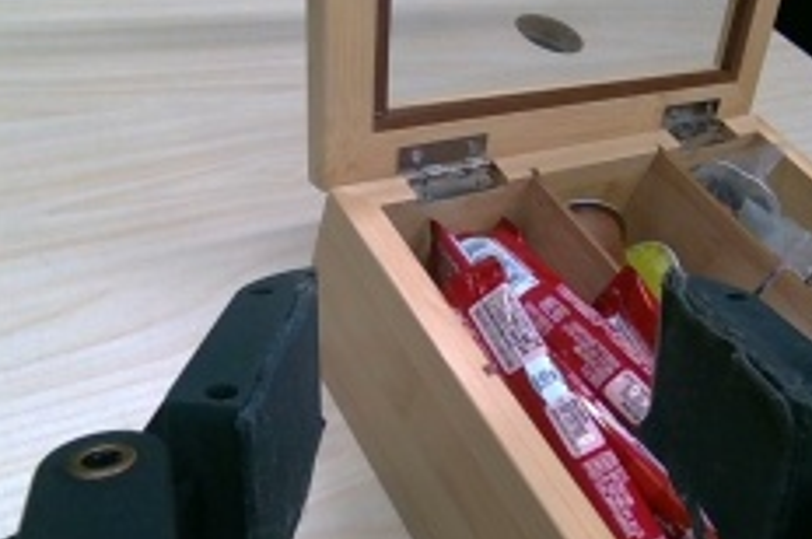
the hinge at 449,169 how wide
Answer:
2.0cm
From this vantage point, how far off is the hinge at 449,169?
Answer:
26.7cm
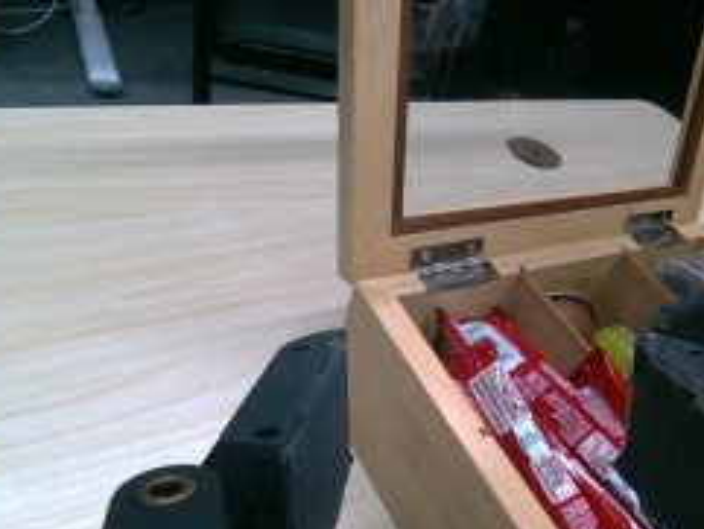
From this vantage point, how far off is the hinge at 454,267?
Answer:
27.4cm
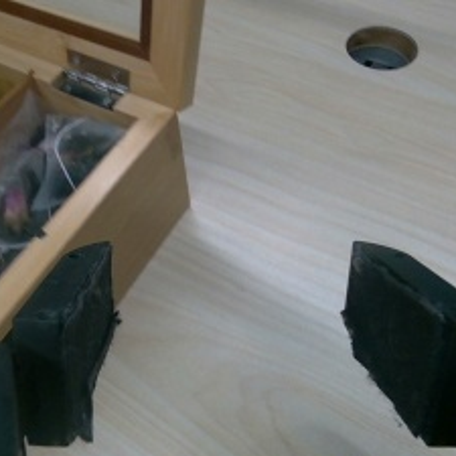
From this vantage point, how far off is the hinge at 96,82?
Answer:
21.1cm
